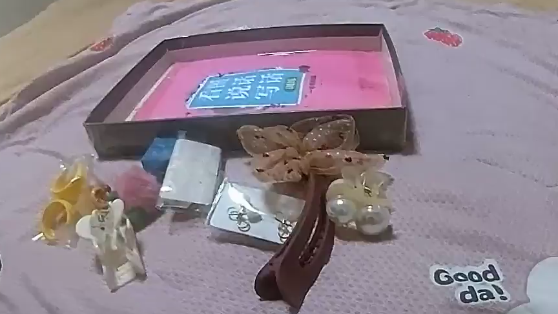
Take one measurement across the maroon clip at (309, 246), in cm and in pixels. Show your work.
Actual size ≈ 2.8 cm
Edge pixels: (290, 236), (329, 257)
Size in the image = sqrt((329 - 290)^2 + (257 - 236)^2) = 44 px
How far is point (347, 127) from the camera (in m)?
0.30
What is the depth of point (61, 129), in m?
0.43
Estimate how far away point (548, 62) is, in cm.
41.7
